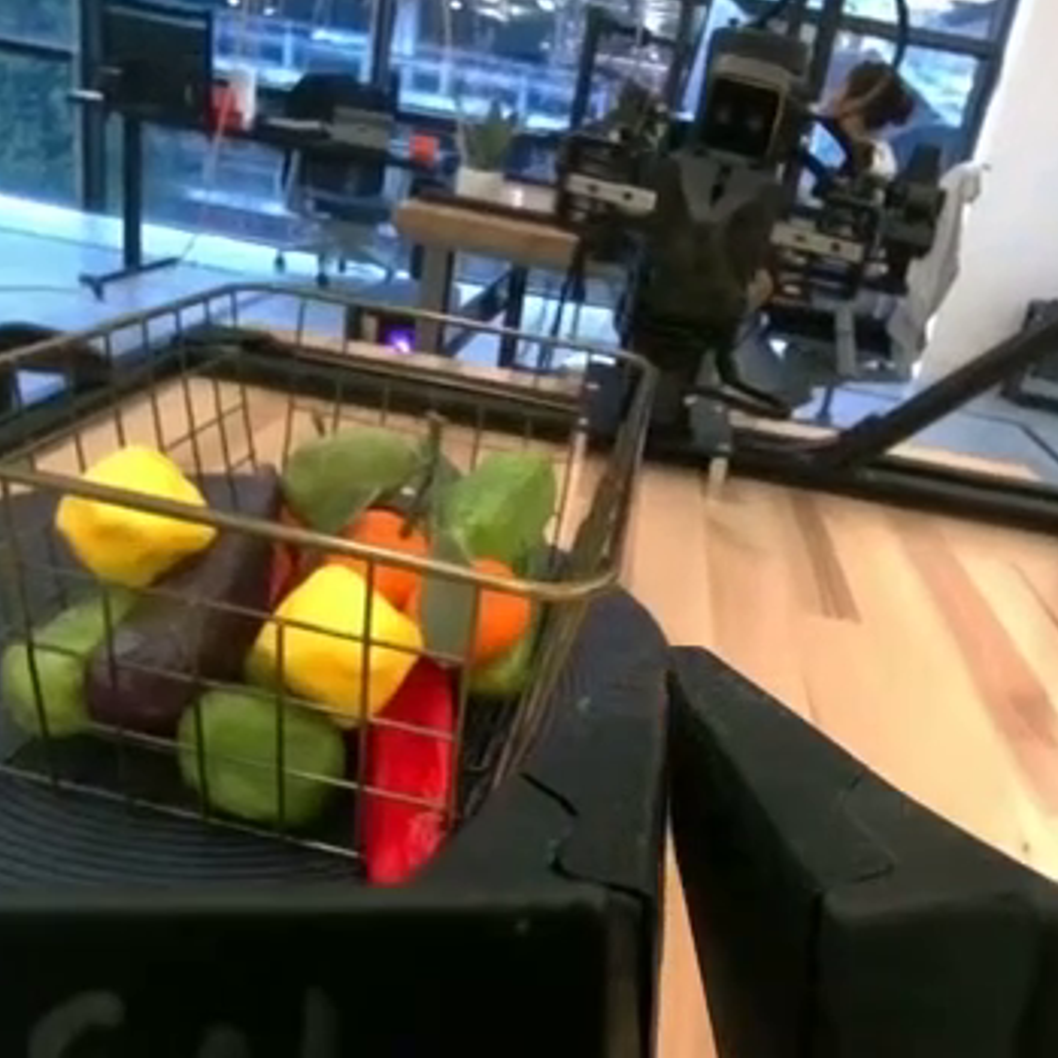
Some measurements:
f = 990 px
depth of the produce at column 228, row 735:
31.0 cm.
object width the produce at column 228, row 735:
5.4 cm.
